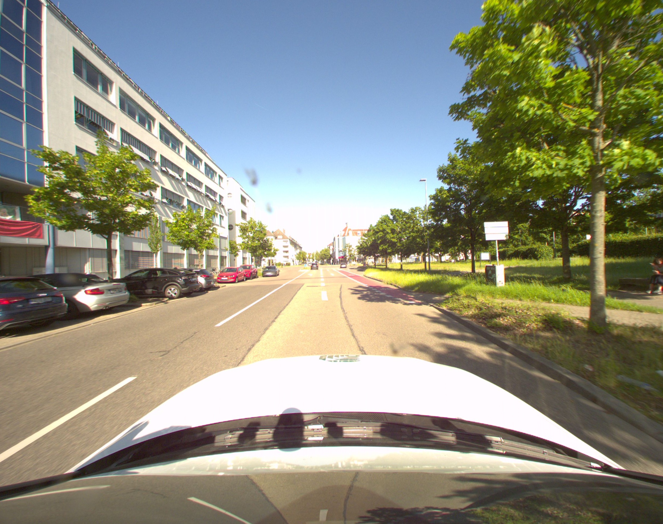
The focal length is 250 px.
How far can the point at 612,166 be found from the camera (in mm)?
3860

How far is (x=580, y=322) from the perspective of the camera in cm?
461

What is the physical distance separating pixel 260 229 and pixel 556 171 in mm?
33430

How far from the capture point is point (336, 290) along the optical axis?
1370 cm

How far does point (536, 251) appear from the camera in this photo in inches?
1214

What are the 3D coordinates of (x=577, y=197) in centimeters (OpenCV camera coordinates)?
(1106, -284, 1139)

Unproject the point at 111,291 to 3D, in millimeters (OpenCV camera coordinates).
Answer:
(-7611, 1048, 8397)

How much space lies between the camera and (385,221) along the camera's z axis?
3694 cm

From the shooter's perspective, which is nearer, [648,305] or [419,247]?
[648,305]

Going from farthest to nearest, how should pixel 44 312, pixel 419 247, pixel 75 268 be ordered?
pixel 419 247
pixel 75 268
pixel 44 312

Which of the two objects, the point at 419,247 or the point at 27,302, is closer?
the point at 27,302

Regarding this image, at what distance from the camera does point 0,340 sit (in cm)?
553

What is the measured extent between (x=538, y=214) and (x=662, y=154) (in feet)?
30.7

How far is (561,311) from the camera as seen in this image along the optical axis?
5626 millimetres

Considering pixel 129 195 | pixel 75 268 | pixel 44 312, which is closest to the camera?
pixel 44 312

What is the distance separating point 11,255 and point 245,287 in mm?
15118

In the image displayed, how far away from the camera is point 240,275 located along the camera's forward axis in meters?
23.1

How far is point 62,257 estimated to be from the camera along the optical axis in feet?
58.4

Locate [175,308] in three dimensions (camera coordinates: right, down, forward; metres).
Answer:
(-5.95, 1.77, 9.18)

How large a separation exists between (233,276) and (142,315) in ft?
45.5

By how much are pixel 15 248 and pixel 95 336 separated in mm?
18949

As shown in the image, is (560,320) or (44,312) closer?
(560,320)

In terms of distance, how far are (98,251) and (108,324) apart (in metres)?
17.8
